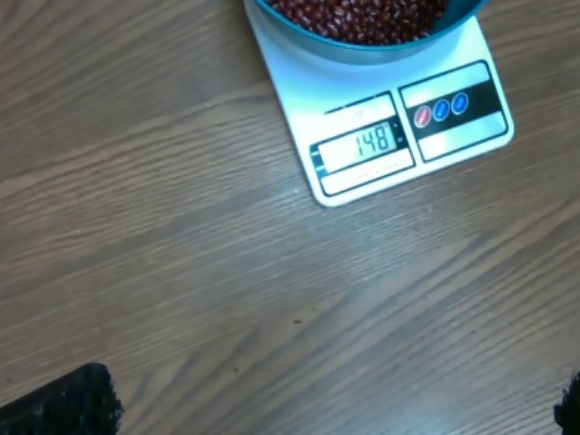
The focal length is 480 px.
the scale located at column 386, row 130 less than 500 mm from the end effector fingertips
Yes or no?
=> Yes.
